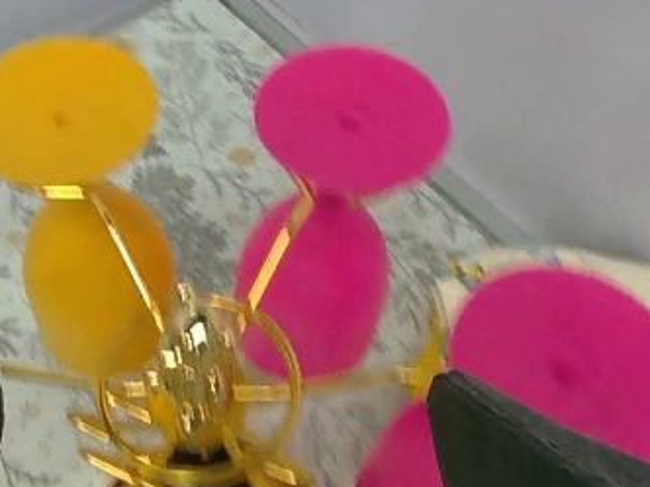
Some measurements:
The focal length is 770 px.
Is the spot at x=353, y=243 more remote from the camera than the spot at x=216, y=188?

Nope

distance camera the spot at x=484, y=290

10.3 inches

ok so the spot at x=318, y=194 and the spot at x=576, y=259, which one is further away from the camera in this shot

The spot at x=576, y=259

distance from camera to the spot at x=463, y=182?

27.0 inches

